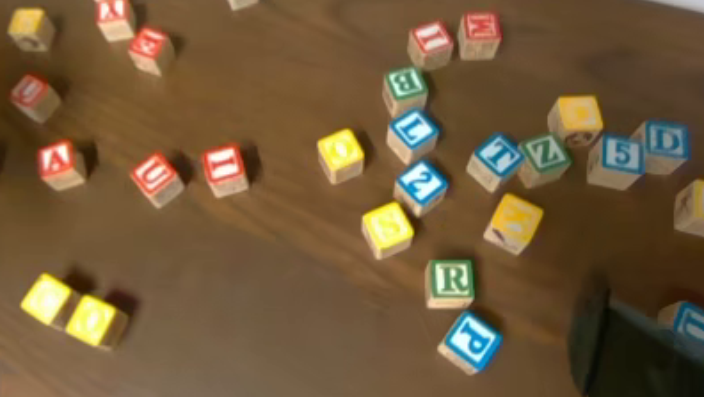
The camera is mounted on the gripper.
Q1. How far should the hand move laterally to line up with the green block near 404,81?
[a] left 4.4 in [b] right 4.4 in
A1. [b]

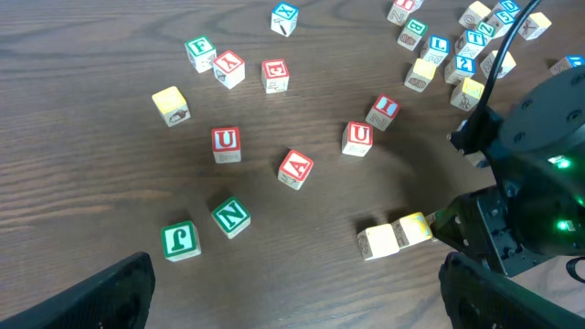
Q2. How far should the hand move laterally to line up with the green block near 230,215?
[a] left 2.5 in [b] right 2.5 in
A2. [a]

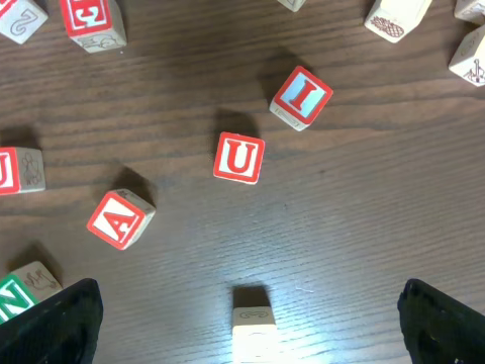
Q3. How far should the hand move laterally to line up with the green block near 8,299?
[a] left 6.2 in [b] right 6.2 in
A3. [a]

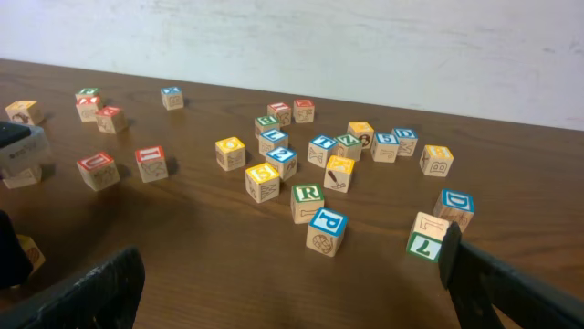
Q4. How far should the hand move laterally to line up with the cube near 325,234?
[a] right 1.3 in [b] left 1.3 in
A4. [a]

